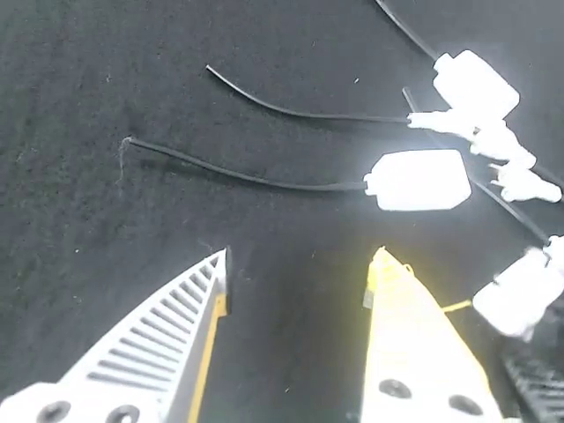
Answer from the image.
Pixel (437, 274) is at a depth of 9 in.
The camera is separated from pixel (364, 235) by 9 in.
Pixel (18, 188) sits 7 in from the camera.
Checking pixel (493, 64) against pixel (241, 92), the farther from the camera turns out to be pixel (493, 64).
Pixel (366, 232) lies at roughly 9 in from the camera.
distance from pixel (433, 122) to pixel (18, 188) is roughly 9 in
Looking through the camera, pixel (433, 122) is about 9 in away.
